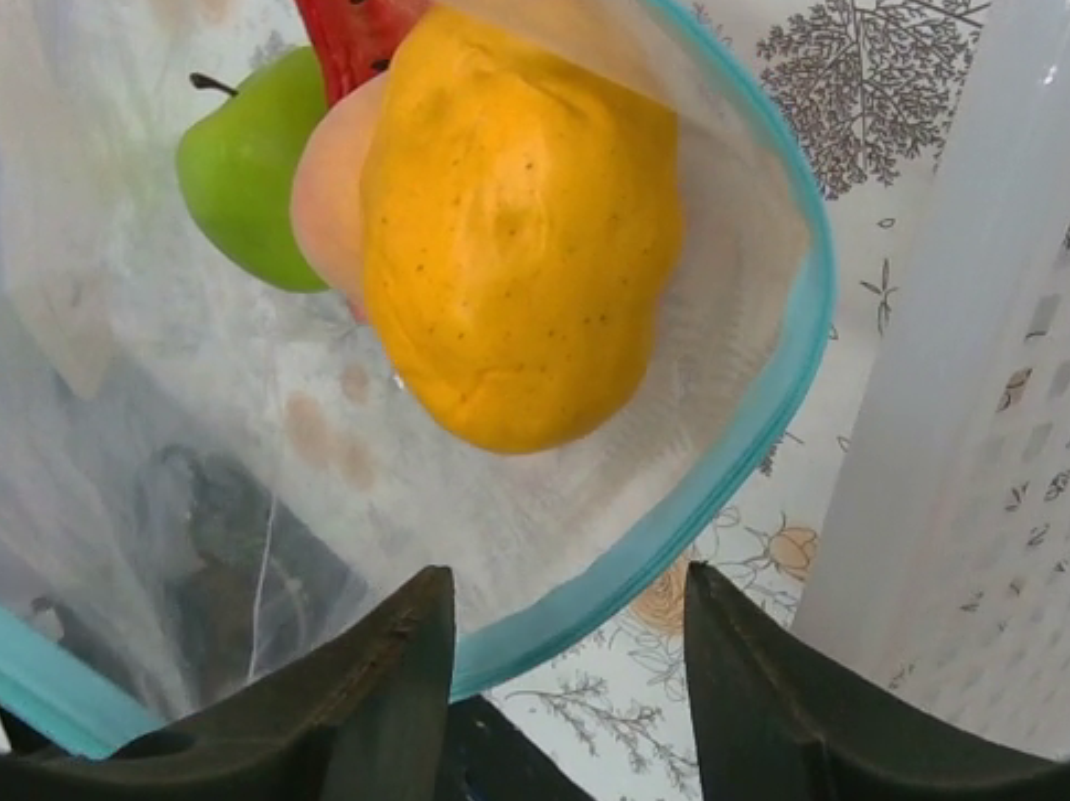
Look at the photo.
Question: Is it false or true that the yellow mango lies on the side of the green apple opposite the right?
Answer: false

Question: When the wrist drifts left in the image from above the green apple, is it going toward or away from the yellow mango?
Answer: away from

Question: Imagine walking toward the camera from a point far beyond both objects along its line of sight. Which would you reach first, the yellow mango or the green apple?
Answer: the green apple

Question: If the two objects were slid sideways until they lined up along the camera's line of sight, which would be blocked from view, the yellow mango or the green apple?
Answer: the green apple

